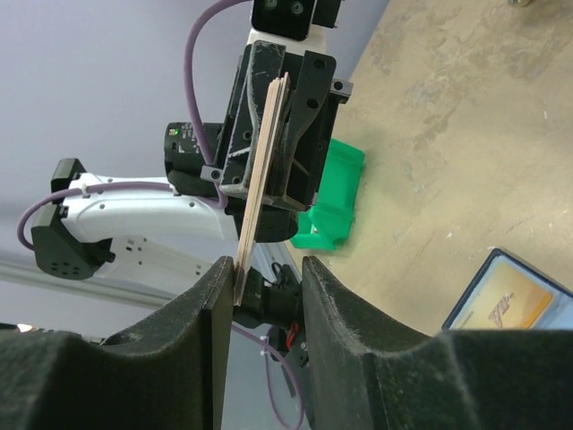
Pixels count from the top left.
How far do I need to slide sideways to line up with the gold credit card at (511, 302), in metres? Looks like 0.218 metres to the right.
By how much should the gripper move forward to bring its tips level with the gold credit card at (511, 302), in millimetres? 79 millimetres or so.
